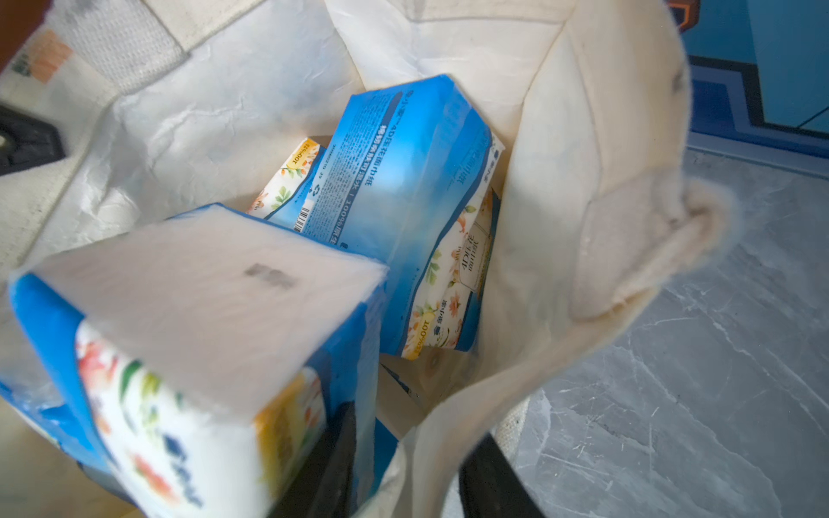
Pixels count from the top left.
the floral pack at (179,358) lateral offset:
Left 5.5 centimetres.
